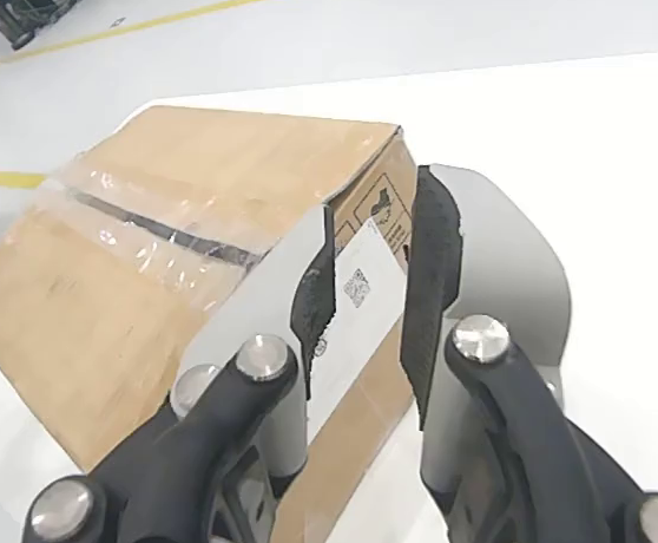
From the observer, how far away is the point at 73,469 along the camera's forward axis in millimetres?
523

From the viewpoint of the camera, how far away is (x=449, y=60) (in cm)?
177.5

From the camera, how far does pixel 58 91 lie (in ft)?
11.561

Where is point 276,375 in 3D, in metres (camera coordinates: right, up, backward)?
(-0.009, -0.016, -0.087)

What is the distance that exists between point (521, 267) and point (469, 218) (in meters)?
0.013

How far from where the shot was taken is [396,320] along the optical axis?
0.363 meters

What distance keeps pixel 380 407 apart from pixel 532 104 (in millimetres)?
334

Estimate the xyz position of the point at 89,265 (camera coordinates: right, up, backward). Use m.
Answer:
(-0.159, 0.003, -0.380)

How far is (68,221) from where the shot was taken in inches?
16.97

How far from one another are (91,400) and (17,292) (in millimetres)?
157

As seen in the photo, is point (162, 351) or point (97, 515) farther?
point (162, 351)

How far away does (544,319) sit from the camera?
0.096 metres

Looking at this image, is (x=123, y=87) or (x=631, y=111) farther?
(x=123, y=87)

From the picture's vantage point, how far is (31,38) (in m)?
4.904

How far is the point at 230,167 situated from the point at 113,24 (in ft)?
13.963

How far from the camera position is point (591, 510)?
2.67 inches

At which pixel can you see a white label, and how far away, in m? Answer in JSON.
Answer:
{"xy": [362, 298], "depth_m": 0.336}

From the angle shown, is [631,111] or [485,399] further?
[631,111]
